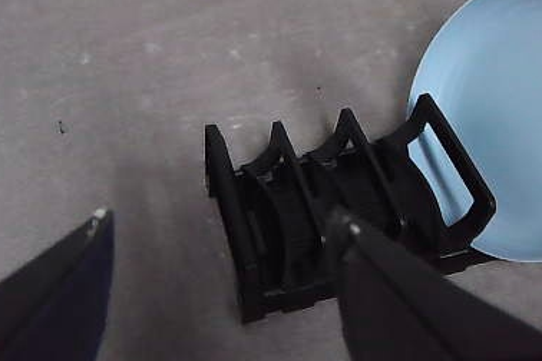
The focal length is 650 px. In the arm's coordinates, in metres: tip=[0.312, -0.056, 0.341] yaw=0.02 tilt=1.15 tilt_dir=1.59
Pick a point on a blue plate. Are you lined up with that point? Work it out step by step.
Blue plate: at (541, 115)
Spot straight below the gripper: below the picture
Offset right in the picture ~ 0.228 m
Offset up in the picture ~ 0.250 m
Picture right, in the arm's axes = (cos(yaw), sin(yaw)) = (cos(0.02), sin(0.02)) = (1.000, 0.020)
Picture up, in the arm's axes = (-sin(yaw), cos(yaw)) = (-0.020, 1.000)
Move = offset right * picture right + offset up * picture up = 0.228 * (1.000, 0.020) + 0.250 * (-0.020, 1.000) = (0.223, 0.255) m
Target = tip + move = (0.312, -0.056) + (0.223, 0.255) = (0.535, 0.199) m
Distance to move = sqrt(0.223**2 + 0.255**2) = 0.339 m
Lined up (within 0.02 m)? 0.339 >= 0.02, so no
